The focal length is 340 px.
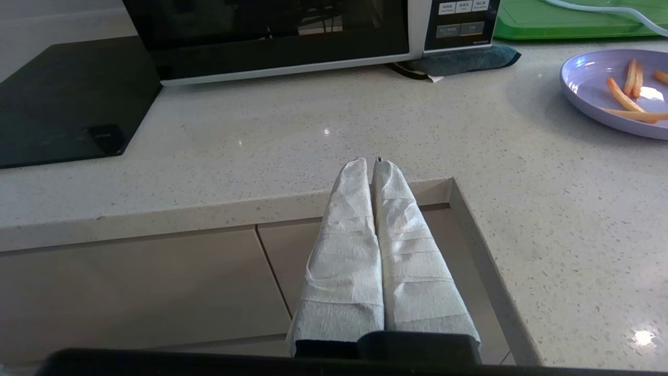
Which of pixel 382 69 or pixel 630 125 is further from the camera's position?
pixel 382 69

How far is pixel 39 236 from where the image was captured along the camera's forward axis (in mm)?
342

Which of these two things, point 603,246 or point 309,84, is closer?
point 603,246

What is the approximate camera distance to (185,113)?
18.80 inches

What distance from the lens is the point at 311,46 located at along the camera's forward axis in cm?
46.7

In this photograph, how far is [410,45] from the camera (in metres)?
0.47

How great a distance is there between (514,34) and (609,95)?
0.622 feet

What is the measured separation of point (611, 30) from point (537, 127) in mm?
296

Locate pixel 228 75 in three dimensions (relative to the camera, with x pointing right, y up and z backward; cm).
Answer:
(-15.6, 16.4, -48.7)

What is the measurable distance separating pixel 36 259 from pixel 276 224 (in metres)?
0.26

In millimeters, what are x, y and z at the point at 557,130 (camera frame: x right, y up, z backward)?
(241, 63, -363)

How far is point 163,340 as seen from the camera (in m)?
0.51

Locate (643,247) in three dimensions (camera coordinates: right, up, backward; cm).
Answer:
(24.1, -4.6, -26.0)

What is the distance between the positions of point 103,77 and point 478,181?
63.3cm

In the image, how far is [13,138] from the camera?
481mm

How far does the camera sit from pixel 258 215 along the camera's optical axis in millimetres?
342

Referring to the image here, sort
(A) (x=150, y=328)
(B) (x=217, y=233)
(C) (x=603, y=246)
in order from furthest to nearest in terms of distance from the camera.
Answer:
(A) (x=150, y=328)
(B) (x=217, y=233)
(C) (x=603, y=246)

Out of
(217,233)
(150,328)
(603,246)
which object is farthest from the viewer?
(150,328)

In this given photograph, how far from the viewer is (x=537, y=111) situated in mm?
389

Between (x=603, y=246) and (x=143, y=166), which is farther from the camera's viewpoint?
(x=143, y=166)

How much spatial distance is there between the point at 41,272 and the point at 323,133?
1.154 ft

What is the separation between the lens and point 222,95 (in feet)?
1.64

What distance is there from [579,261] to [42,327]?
0.63 m
